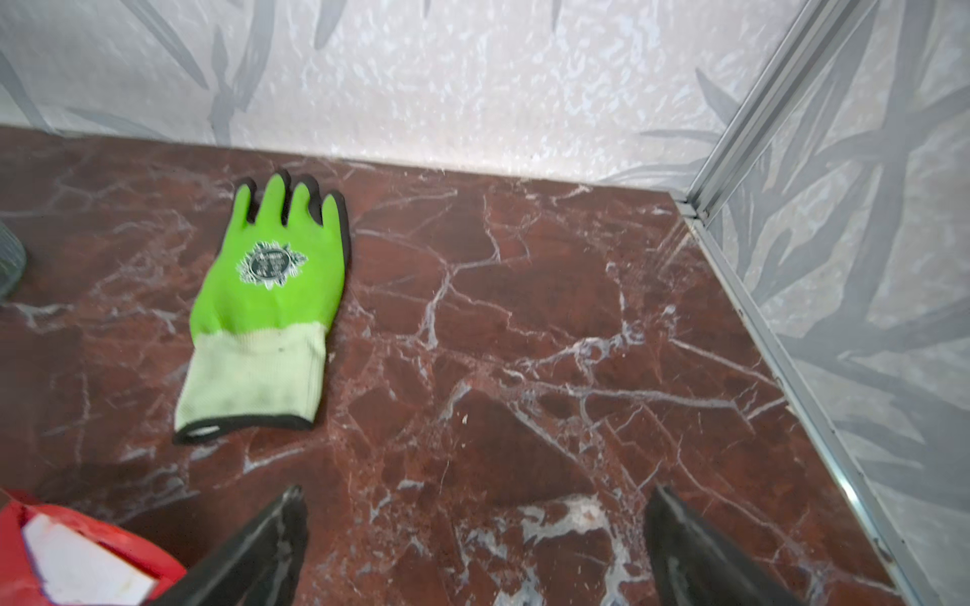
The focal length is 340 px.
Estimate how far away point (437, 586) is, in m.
0.173
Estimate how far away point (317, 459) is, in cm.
20.2
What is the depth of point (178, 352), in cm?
23.3
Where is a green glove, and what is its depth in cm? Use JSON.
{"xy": [268, 264], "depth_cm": 26.3}
